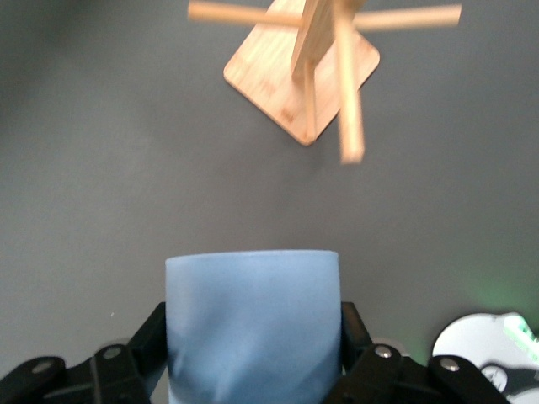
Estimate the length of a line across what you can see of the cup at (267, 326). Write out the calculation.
True span ~ 6.6 cm
Endpoints: (167, 326), (339, 326)
Span in the image = 339 - 167 = 172 px
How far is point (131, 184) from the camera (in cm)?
50.0
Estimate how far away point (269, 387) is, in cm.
10.3
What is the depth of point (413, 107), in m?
0.47
